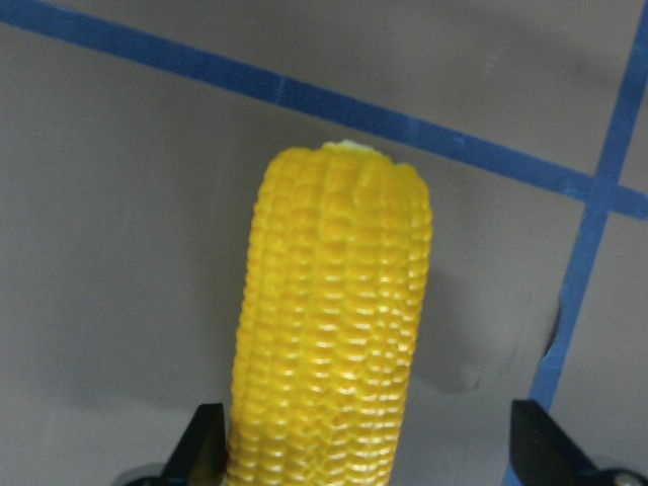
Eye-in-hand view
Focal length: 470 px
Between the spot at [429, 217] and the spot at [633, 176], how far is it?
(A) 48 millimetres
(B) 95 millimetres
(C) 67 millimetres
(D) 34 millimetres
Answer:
B
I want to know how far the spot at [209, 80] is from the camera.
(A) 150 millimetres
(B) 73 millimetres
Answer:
A
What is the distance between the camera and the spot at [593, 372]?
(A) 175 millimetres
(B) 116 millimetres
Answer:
A
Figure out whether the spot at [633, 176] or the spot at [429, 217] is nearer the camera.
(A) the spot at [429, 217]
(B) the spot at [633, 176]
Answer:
A
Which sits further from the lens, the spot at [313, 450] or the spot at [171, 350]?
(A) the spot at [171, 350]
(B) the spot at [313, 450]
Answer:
A
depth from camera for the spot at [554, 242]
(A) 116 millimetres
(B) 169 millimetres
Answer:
B
